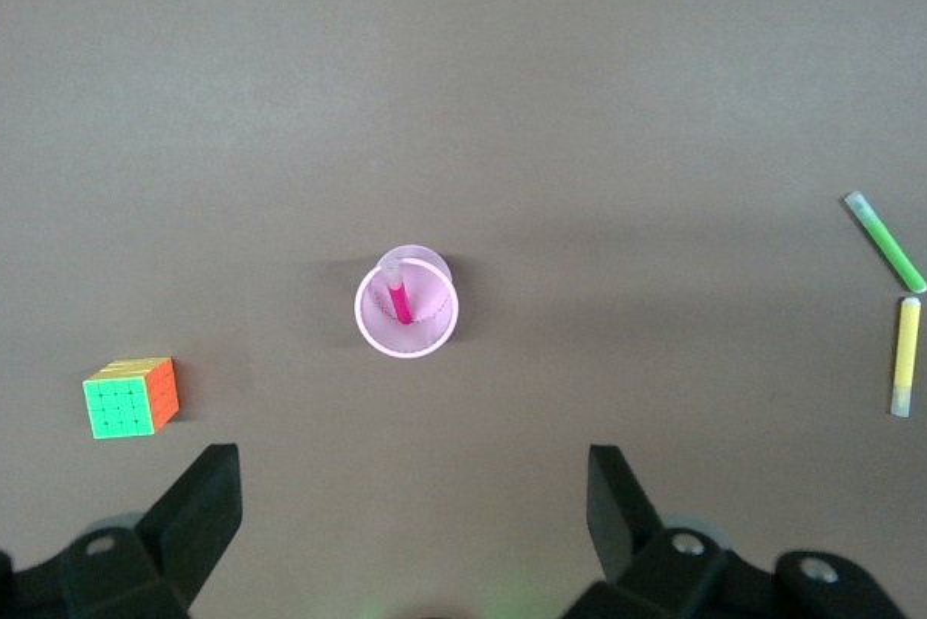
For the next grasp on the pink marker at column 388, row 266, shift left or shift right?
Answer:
left
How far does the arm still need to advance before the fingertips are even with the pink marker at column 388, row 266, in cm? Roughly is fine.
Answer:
34
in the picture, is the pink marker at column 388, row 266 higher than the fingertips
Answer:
yes
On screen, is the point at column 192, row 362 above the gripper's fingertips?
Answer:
yes
